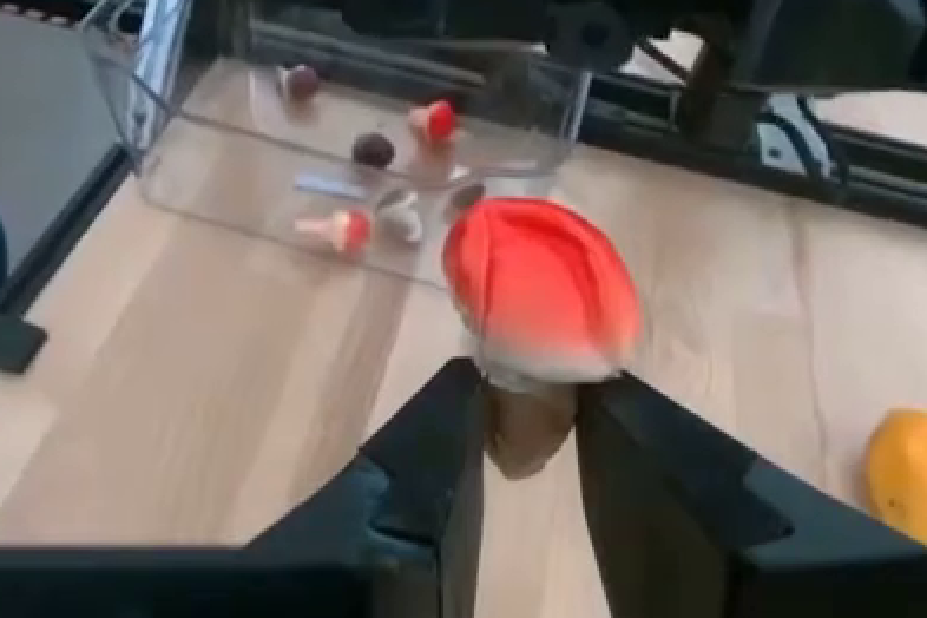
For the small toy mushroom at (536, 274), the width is 0.021 metres.
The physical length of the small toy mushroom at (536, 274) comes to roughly 0.029 metres.
